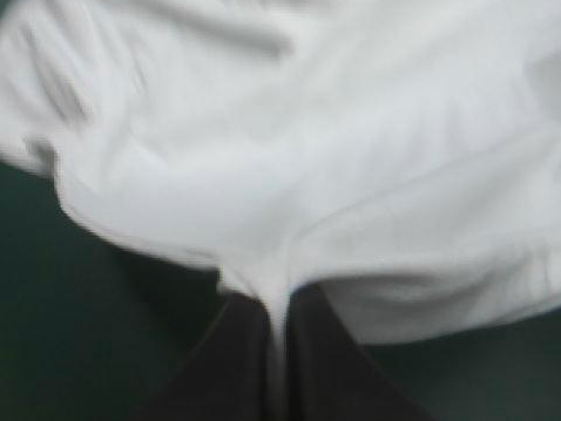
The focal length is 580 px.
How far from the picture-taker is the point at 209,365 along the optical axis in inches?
3.28

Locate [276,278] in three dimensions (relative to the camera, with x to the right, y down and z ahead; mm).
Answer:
(-1, 13, 114)

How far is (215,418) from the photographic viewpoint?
7.1cm

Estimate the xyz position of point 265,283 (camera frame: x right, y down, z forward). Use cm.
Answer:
(-0.3, 1.4, 11.1)

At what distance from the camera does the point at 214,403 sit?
0.074 m

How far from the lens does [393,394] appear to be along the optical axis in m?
0.077

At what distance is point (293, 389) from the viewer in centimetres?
9.3

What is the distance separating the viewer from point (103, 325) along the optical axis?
38.7 cm

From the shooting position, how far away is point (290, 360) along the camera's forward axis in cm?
9.9

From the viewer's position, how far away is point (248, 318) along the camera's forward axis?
97 mm

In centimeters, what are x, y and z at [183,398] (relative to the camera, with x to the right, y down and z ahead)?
(-1.2, 2.3, 7.5)

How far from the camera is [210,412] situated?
7.2cm
